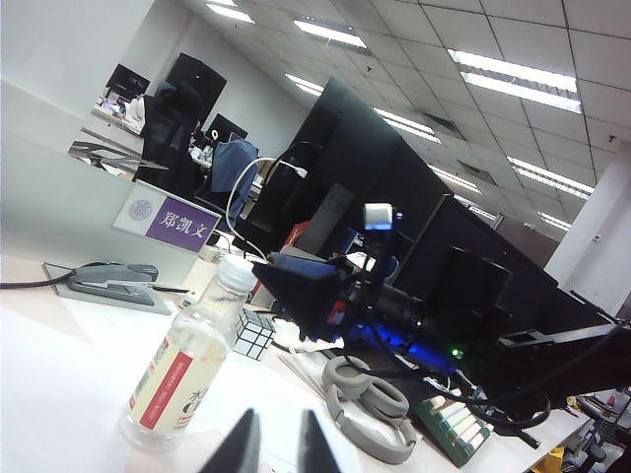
Is the spot at (x=252, y=278) nearer the camera than the spot at (x=72, y=112) is?
Answer: yes
How much deeper does the spot at (x=142, y=47) sit in the image than the spot at (x=455, y=233)?
Answer: 3630 mm
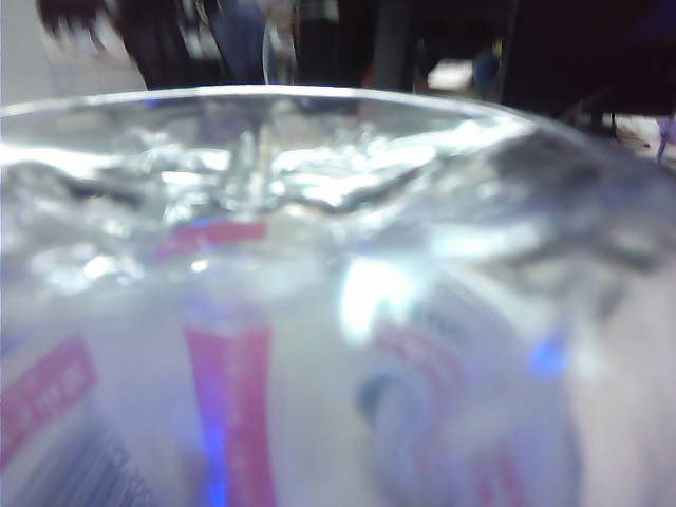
Is the spot at (x=349, y=36) nearer the camera than the spot at (x=567, y=52) is?
Answer: yes
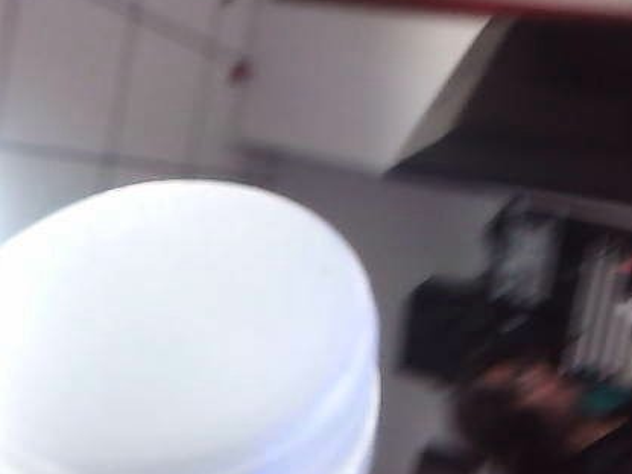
Is the spot at (x=445, y=5) nearer the camera than the spot at (x=599, y=257) is?
Answer: yes
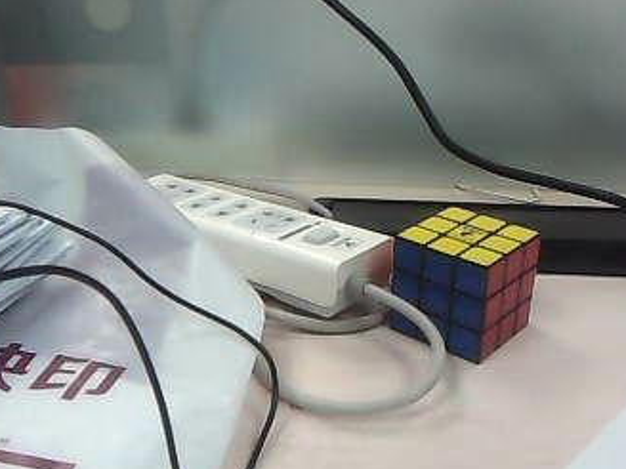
Is the spot at (x=604, y=340) nearer the camera than the spot at (x=584, y=262) is?
Answer: yes
